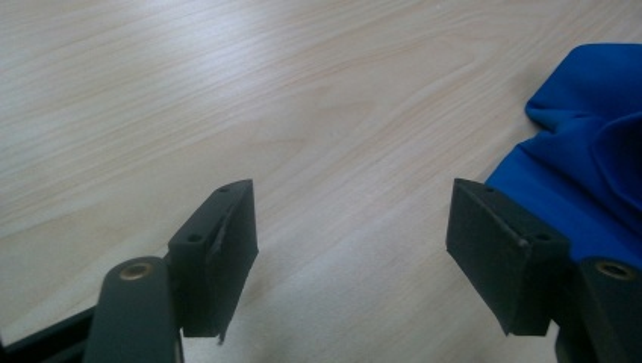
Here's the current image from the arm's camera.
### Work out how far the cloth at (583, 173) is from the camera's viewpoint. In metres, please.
0.128 m.

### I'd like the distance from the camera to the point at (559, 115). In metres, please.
0.146 m.

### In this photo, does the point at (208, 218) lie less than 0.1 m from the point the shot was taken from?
Yep.

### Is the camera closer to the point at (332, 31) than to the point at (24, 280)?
Nope.

